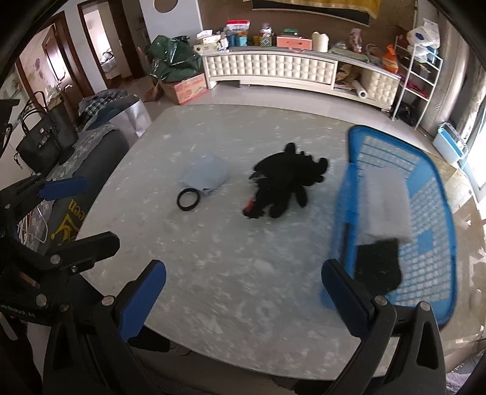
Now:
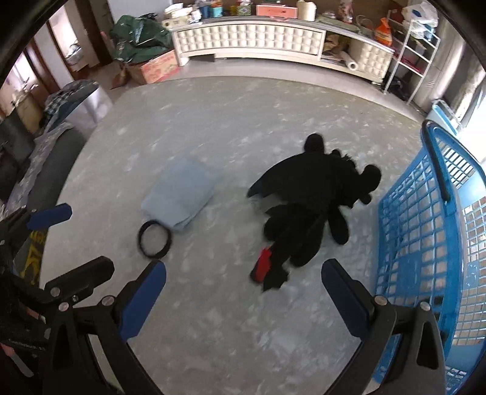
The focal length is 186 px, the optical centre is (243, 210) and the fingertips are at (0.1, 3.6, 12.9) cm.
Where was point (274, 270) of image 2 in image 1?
[255, 208]
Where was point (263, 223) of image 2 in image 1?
[255, 193]
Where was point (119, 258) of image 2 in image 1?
[161, 210]
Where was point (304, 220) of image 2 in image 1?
[274, 187]
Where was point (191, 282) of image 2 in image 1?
[206, 225]
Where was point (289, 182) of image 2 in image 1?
[269, 167]
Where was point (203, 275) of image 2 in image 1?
[215, 221]
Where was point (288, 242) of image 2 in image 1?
[264, 197]
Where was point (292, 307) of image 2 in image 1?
[270, 245]
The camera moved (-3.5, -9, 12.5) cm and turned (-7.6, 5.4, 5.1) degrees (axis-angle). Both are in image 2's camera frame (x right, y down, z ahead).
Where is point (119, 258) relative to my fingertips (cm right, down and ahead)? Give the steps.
In image 1: (161, 210)
Lens distortion: too large to triangulate
Estimated depth ≈ 20.5 cm
Right of the camera ≈ -16.7 cm
Down from the camera ≈ 6.4 cm
Offset = (right, down, depth) - fingertips = (-16.7, 6.4, 20.5) - (0.1, 3.6, 12.9) = (-16.8, 2.8, 7.6) cm
Between the fingers? no
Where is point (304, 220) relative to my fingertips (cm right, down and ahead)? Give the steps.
In image 1: (274, 187)
Lens distortion: small
Without the rotation = (274, 187) rotated by (7.6, -5.4, -5.1) degrees = (253, 160)
Disparity in y = 160 - 220 = -60 px
Pixels from centre = 160 - 210 = -50 px
Depth = (focal length * move down - pixels from centre * move ahead) / disparity = (186 * (-9) - (-50) * 12.5) / (-60) = (-1674 - (-625)) / (-60) = -1049 / (-60) = 17.5 cm
Right of the camera ≈ 6.0 cm
Down from the camera ≈ 1.0 cm
Offset = (right, down, depth) - fingertips = (6.0, 1.0, 17.5) - (0.1, 3.6, 12.9) = (5.9, -2.6, 4.6) cm
Between the fingers? no
